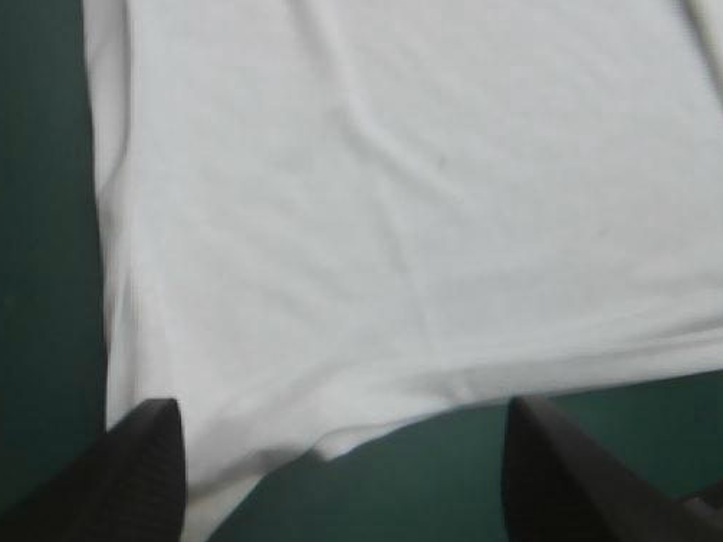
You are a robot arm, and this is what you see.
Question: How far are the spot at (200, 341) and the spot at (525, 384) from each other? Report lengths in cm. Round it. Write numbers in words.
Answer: Fifteen centimetres.

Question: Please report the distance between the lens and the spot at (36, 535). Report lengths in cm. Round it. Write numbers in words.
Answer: Eight centimetres.

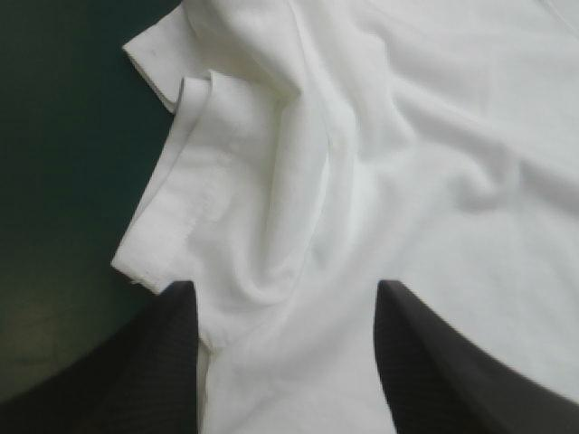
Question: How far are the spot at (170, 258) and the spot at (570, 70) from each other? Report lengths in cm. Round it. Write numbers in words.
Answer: Twenty-four centimetres.

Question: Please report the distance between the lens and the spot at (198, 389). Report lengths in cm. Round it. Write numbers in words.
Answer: Twenty centimetres.

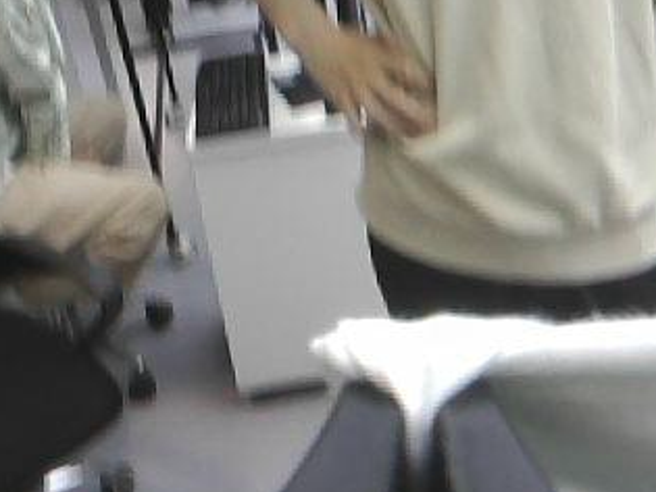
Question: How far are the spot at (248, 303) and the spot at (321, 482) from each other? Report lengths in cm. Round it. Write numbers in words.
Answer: Two hundred thirteen centimetres.

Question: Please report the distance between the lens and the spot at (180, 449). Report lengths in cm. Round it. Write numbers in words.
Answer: Two hundred twenty-three centimetres.

